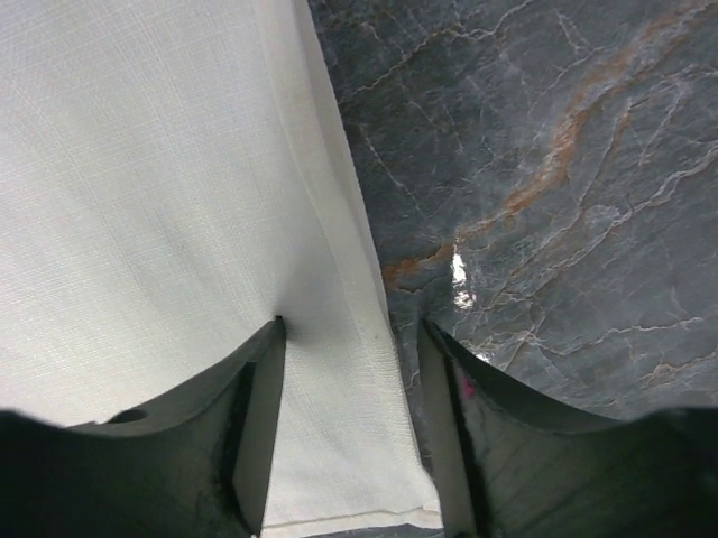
Judging by depth only, is the point at (x=166, y=242) nearer to the viewer than the point at (x=605, y=56)? No
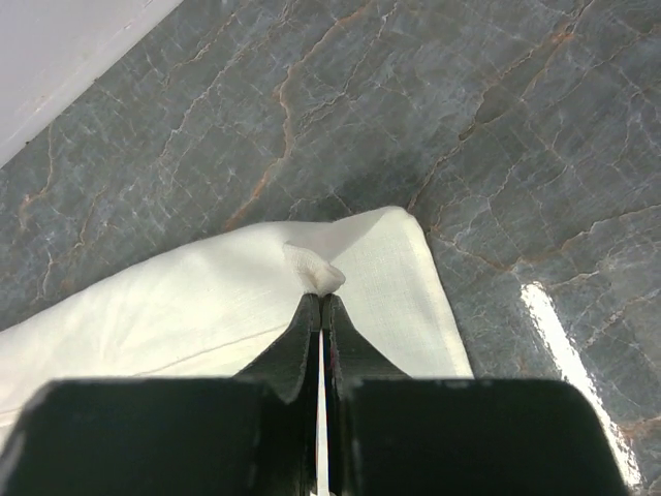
Judging by depth only, is the point at (x=159, y=176) nearer to the viewer than the point at (x=570, y=173)? No
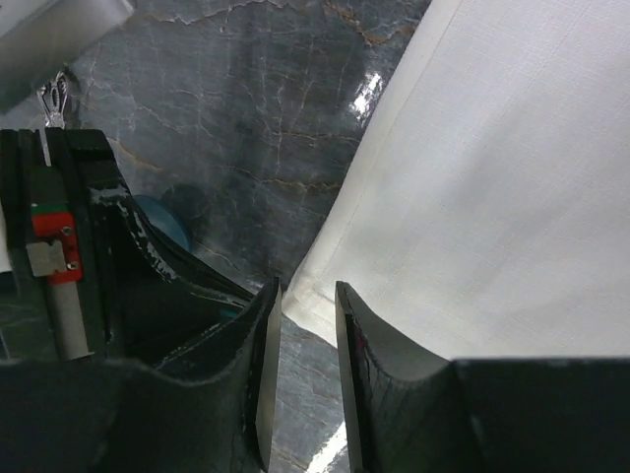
Judging by depth only, is the point at (x=532, y=118) nearer to the viewer than the point at (x=332, y=250)? Yes
